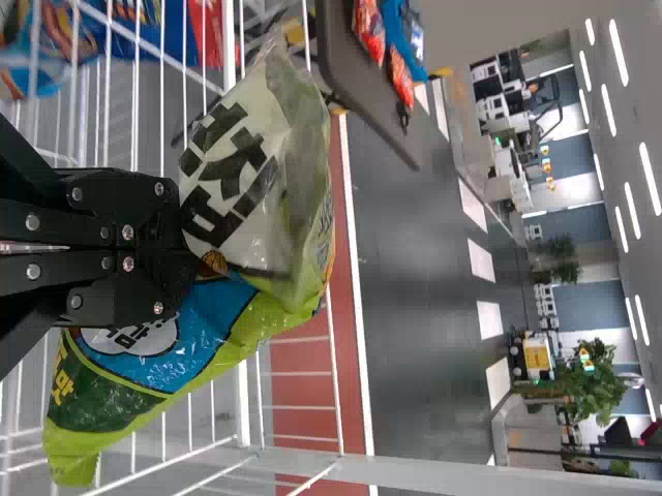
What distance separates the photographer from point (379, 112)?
4.365 ft

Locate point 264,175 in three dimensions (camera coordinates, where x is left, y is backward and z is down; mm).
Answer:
(29, -166, -29)

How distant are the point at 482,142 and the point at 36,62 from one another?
21.531ft

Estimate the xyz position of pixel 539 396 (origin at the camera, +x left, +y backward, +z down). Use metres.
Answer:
(-3.202, -6.359, 2.379)

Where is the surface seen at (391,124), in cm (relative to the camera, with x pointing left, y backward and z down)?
(-19.5, -142.6, -42.5)

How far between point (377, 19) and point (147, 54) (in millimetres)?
1061

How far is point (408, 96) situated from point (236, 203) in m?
1.556

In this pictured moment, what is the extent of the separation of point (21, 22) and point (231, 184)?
0.391m

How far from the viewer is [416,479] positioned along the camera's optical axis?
10.55 inches

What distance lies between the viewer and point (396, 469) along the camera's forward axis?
0.275 metres

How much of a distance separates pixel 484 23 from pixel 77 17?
6.899 feet

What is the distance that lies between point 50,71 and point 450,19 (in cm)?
203.0

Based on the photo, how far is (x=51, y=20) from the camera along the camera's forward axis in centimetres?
38.5

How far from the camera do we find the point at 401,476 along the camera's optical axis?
0.273 meters

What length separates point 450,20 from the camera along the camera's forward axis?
6.579 feet

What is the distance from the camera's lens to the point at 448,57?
223.7cm

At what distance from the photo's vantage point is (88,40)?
15.36 inches

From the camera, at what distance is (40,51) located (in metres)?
0.397
